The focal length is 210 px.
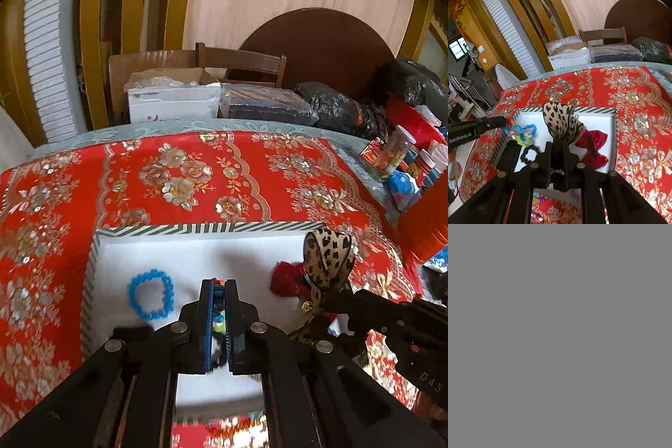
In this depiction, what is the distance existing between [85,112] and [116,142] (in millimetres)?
826

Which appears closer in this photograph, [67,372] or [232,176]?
[67,372]

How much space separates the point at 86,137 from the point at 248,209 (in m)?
0.424

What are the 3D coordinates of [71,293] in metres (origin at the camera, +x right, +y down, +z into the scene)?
(-0.200, 0.089, 0.215)

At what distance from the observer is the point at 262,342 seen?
6.9cm

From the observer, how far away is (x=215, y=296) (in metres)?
0.115

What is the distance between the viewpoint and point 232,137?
1.481 ft

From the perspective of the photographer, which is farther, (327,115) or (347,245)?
(327,115)

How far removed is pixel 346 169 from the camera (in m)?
0.475

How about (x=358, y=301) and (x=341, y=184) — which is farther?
(x=341, y=184)

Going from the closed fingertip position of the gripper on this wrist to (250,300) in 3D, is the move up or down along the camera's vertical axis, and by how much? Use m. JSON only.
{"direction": "down", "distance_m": 0.056}

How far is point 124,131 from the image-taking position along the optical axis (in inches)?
16.59

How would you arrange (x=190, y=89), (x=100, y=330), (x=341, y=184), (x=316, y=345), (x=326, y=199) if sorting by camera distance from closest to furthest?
1. (x=316, y=345)
2. (x=100, y=330)
3. (x=326, y=199)
4. (x=341, y=184)
5. (x=190, y=89)

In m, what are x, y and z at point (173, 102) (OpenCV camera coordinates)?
(-0.133, -0.331, 0.499)

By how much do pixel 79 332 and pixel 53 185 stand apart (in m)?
0.287

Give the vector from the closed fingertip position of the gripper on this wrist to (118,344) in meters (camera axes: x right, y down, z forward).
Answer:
(-0.037, 0.006, -0.066)

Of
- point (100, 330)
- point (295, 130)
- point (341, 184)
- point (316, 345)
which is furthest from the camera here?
point (295, 130)

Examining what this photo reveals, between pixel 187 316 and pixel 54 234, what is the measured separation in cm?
30.2

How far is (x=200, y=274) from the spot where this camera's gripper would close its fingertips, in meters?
0.136

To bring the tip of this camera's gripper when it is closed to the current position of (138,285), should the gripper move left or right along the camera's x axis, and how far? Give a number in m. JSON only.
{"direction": "left", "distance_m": 0.102}

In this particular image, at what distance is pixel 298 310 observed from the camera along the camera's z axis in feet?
0.826

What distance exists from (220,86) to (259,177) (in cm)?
31.5

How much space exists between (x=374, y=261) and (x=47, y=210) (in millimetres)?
605

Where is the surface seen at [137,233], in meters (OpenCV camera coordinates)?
(-0.110, 0.012, 0.255)

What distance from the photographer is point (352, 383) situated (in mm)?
43

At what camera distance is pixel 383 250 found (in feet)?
1.121

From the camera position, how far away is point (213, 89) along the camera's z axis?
494mm
